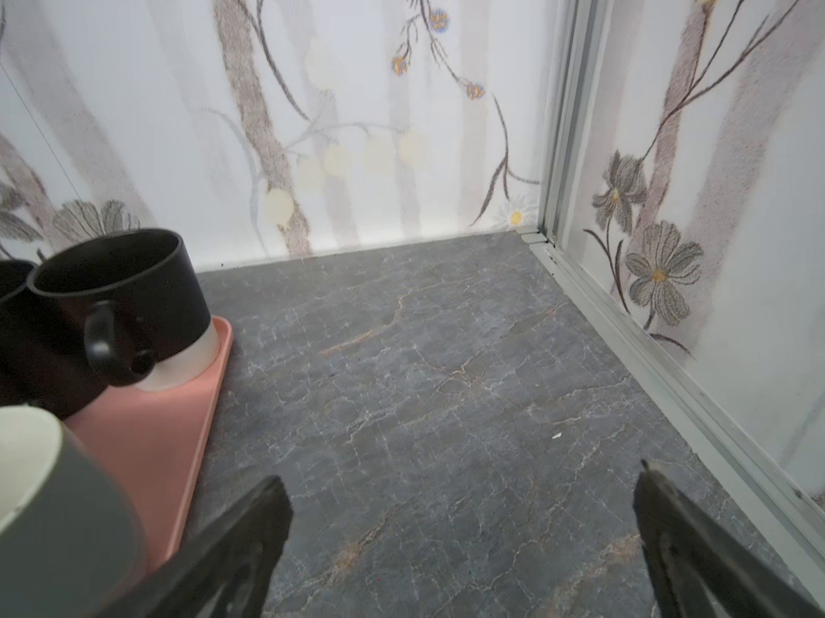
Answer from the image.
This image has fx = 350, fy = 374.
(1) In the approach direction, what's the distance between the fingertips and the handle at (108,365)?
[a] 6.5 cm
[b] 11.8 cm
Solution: b
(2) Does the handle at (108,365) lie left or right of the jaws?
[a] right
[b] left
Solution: b
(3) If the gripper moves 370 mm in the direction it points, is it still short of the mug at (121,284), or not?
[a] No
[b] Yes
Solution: a
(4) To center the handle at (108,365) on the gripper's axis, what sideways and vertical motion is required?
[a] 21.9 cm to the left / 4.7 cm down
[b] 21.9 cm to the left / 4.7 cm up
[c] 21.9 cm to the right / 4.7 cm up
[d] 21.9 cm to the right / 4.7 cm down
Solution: a
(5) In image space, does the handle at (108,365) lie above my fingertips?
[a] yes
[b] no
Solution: a
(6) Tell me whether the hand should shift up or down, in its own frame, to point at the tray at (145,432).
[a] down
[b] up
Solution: a
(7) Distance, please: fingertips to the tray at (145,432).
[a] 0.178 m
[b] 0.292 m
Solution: b
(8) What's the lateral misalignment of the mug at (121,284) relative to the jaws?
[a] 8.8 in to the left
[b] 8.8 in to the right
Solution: a
